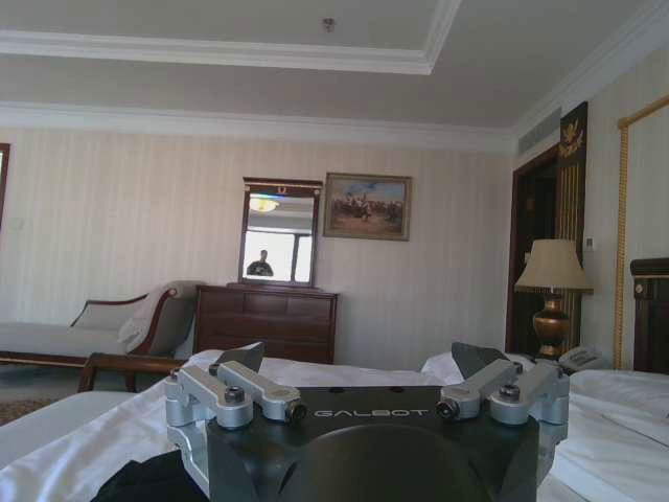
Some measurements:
[request] At what distance from the camera does the surface at (309, 204) appear?
(A) 2.0m (B) 3.8m
[reply] B
[request] Distance of the clothes near (147, 481) from the lens?
(A) 2.0m (B) 1.2m (C) 0.7m
[reply] C
[request] How far away from the viewer does the surface at (316, 153) sit?
(A) 2.0m (B) 3.9m
[reply] B
[request] What depth does the camera see the surface at (462, 181) at?
(A) 8.4m (B) 18.2m (C) 1.8m (D) 3.9m
[reply] D
[request] does the camera sit more than 6m from the surface at (393, 369)
(A) Yes (B) No
[reply] B
[request] Compute the depth of the surface at (79, 93) in camera coordinates.
(A) 3.6m (B) 5.3m
[reply] A
[request] Estimate the extra distance from the camera to the surface at (466, 78) compared with the surface at (620, 391).
(A) 0.4m (B) 0.6m (C) 0.9m (D) 1.4m
[reply] D
